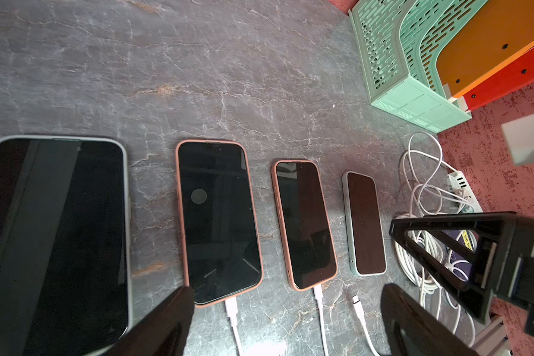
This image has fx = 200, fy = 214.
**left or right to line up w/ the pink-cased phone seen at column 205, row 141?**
left

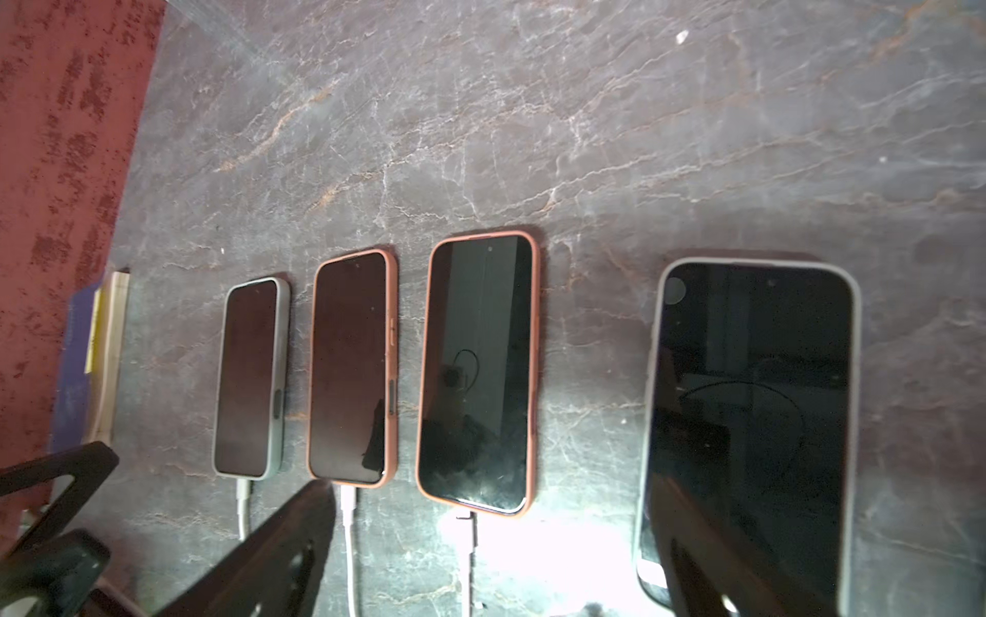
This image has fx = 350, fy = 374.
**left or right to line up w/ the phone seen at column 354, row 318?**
left

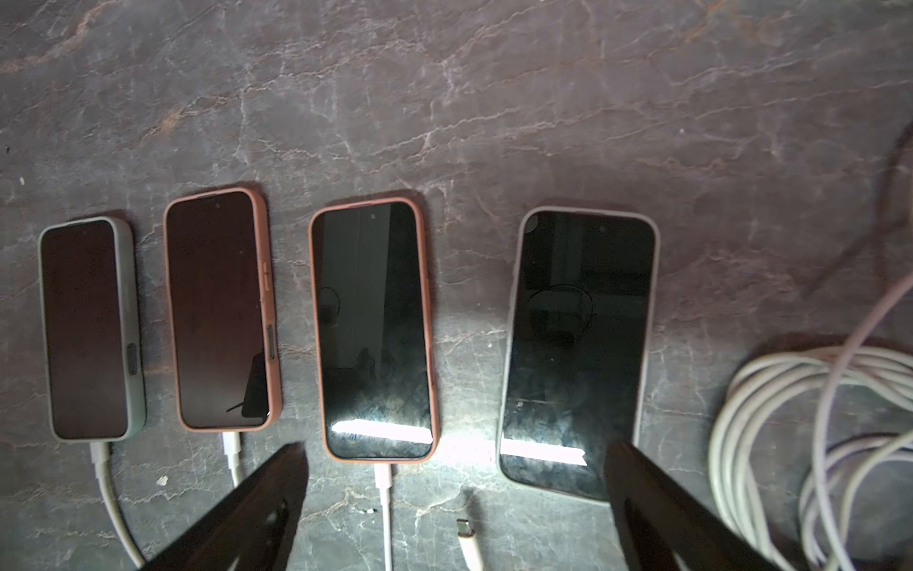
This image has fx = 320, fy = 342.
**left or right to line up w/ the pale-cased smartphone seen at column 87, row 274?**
left

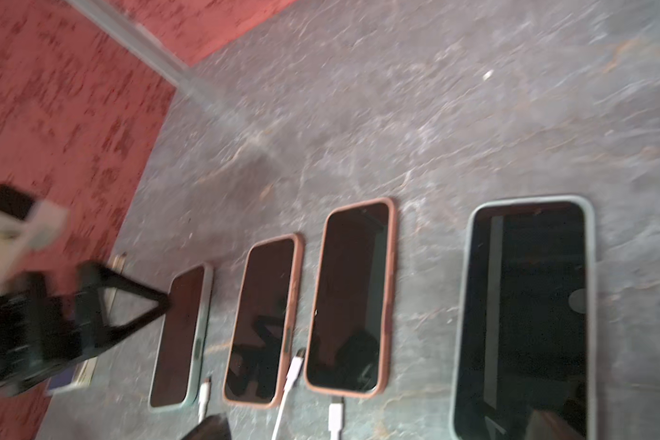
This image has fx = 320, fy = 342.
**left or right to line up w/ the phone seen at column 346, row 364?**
left

